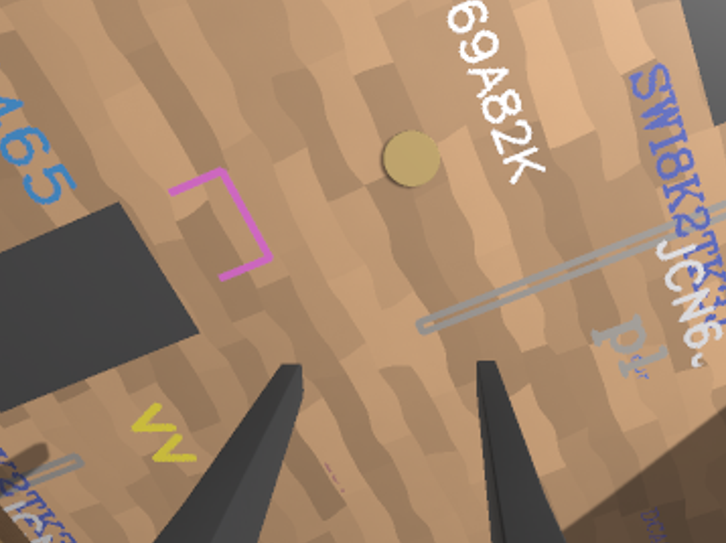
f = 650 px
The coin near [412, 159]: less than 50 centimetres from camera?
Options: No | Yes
Yes
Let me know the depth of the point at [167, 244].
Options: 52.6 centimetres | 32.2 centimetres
32.2 centimetres
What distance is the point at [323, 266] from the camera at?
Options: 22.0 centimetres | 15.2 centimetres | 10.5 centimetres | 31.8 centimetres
31.8 centimetres
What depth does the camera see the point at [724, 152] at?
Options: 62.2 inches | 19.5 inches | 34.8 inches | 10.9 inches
10.9 inches
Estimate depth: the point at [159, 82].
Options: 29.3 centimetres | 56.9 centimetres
29.3 centimetres
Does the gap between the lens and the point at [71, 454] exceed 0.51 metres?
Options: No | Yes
No
